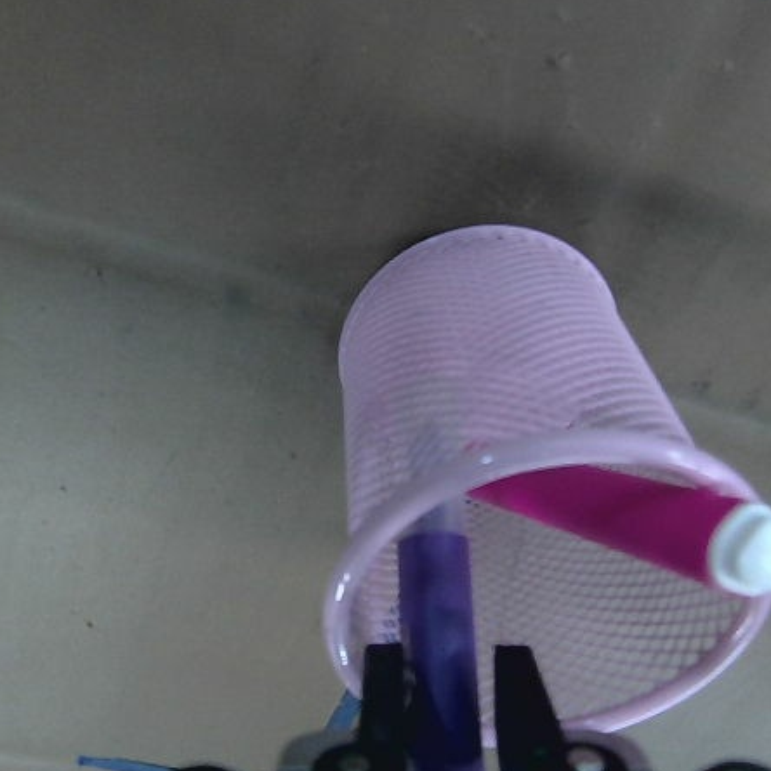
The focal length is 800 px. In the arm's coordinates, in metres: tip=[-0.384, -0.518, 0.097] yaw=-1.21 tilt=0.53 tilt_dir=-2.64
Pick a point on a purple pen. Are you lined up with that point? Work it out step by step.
Purple pen: pixel (441, 610)
Where the gripper would land: (455, 684)
Gap right in the picture ≈ -0.002 m
Gap up in the picture ≈ 0.019 m
Picture right, in the arm's axes = (cos(yaw), sin(yaw)) = (cos(-1.21), sin(-1.21)) = (0.353, -0.936)
Picture up, in the arm's axes = (-sin(yaw), cos(yaw)) = (0.936, 0.353)
Move = gap right × picture right + gap up × picture up = -0.002 × (0.353, -0.936) + 0.019 × (0.936, 0.353) = (0.017, 0.009) m
Target = tip + move = (-0.384, -0.518) + (0.017, 0.009) = (-0.367, -0.509) m
Distance to move = √(0.017² + 0.009²) = 0.019 m
Lined up (within 0.02 m)? 0.019 < 0.02, so yes
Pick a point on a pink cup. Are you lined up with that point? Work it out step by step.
Pink cup: pixel (494, 341)
Where the gripper would land: (455, 684)
Gap right in the picture ≈ 0.014 m
Gap up in the picture ≈ 0.050 m
Picture right, in the arm's axes = (cos(yaw), sin(yaw)) = (cos(-1.21), sin(-1.21)) = (0.353, -0.936)
Picture up, in the arm's axes = (-sin(yaw), cos(yaw)) = (0.936, 0.353)
Move = gap right × picture right + gap up × picture up = 0.014 × (0.353, -0.936) + 0.050 × (0.936, 0.353) = (0.052, 0.005) m
Target = tip + move = (-0.384, -0.518) + (0.052, 0.005) = (-0.332, -0.513) m
Distance to move = √(0.052² + 0.005²) = 0.052 m
Lined up (within 0.02 m)? 0.052 ≥ 0.02, so no
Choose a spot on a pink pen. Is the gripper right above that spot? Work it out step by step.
Pink pen: pixel (615, 516)
Where the gripper would land: (455, 684)
Gap right in the picture ≈ 0.032 m
Gap up in the picture ≈ 0.029 m
Picture right, in the arm's axes = (cos(yaw), sin(yaw)) = (cos(-1.21), sin(-1.21)) = (0.353, -0.936)
Picture up, in the arm's axes = (-sin(yaw), cos(yaw)) = (0.936, 0.353)
Move = gap right × picture right + gap up × picture up = 0.032 × (0.353, -0.936) + 0.029 × (0.936, 0.353) = (0.038, -0.020) m
Target = tip + move = (-0.384, -0.518) + (0.038, -0.020) = (-0.346, -0.538) m
Distance to move = √(0.038² + (-0.020)²) = 0.043 m
Lined up (within 0.02 m)? 0.043 ≥ 0.02, so no
